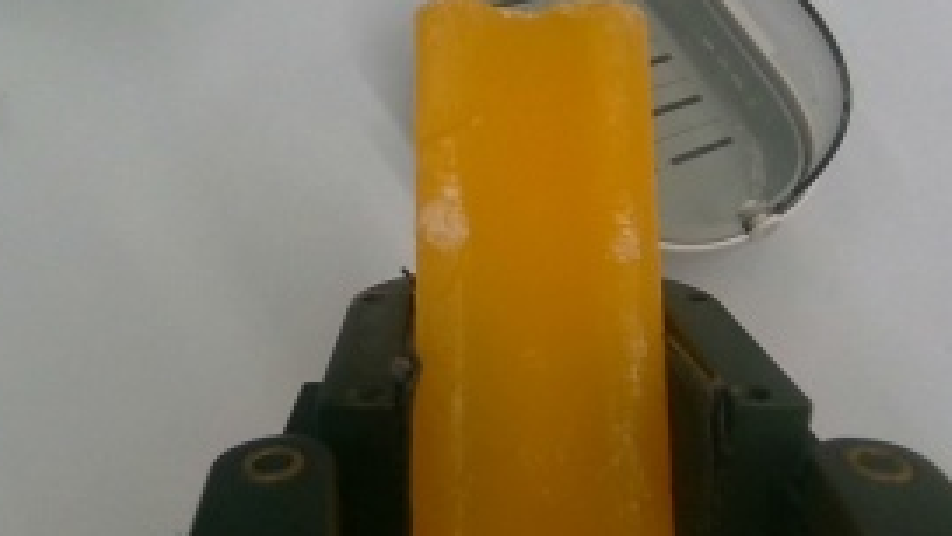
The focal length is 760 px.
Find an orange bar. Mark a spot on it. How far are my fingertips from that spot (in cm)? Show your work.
Where the fingertips would meet: at (524, 341), depth: about 11.2 cm
Orange bar: at (547, 387), depth: about 8.5 cm
Forward = object depth - fingertip depth = 8.5 - 11.2 = -2.7 cm
Right of the fingertips: about 0.0 cm
Down from the fingertips: about 0.4 cm
Distance = sqrt(forward^2 + right^2 + down^2) = sqrt((-2.7)^2 + 0.0^2 + 0.4^2) = 2.7 cm
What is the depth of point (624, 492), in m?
0.083
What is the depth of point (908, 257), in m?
0.239
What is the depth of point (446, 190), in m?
0.090
